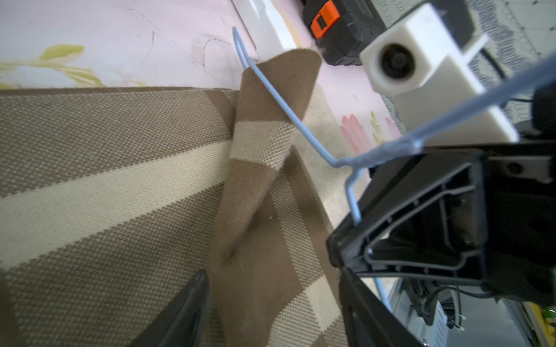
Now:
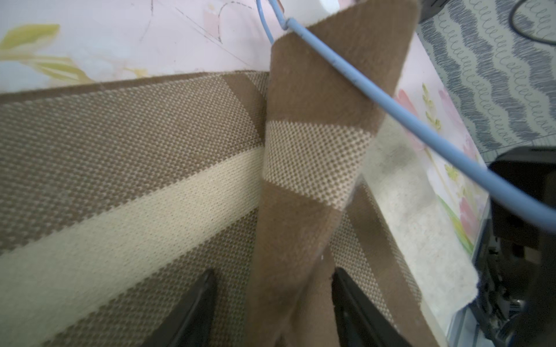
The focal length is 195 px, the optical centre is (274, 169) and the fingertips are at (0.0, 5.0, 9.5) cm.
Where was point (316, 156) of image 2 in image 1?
[262, 139]
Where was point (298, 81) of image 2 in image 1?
[254, 96]
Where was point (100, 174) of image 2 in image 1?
[115, 145]
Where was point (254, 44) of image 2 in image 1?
[231, 70]
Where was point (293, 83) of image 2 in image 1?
[253, 97]
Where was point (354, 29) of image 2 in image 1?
[285, 66]
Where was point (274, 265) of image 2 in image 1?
[232, 202]
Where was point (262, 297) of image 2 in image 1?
[224, 222]
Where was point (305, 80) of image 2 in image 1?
[259, 95]
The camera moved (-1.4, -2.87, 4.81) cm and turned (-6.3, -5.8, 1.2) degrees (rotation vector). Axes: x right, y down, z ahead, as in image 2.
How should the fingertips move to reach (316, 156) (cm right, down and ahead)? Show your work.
In image 1: (262, 139)
Lens distortion: small
Corrected for the turn = (262, 139) rotated by (6.3, 5.8, -1.2) degrees = (281, 117)
Disparity in y = 117 - 156 = -39 px
Pixels from centre = 117 - 169 = -52 px
Depth = (focal length * move down - pixels from centre * move ahead) / disparity = (195 * (-2.87) - (-52) * 4.81) / (-39) = (-559.65 - (-250.12)) / (-39) = -309.53 / (-39) = 7.9 cm
Right of the camera = (x - centre x) * depth / focal length = (316 - 274) * 7.9 / 195 = 1.7 cm
Down from the camera = (y - centre y) * depth / focal length = (156 - 169) * 7.9 / 195 = -0.5 cm
From the fingertips = (right, down, depth) - fingertips = (1.7, -0.5, 7.9) - (0.0, 5.0, 9.5) = (1.7, -5.5, -1.6) cm
Between the fingers? no
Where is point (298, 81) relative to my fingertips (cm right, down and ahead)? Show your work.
In image 1: (254, 96)
Lens distortion: small
Corrected for the turn = (254, 96) rotated by (6.3, 5.8, -1.2) degrees = (272, 71)
Disparity in x = 272 - 298 = -26 px
Pixels from centre = 272 - 274 = -2 px
Depth = (focal length * move right - pixels from centre * move ahead) / disparity = (195 * (-1.4) - (-2) * 4.81) / (-26) = (-273 - (-9.62)) / (-26) = -263.38 / (-26) = 10.1 cm
Right of the camera: about 1.2 cm
Down from the camera: about -4.3 cm
From the fingertips = (right, down, depth) - fingertips = (1.2, -4.3, 10.1) - (0.0, 5.0, 9.5) = (1.2, -9.3, 0.6) cm
Between the fingers? no
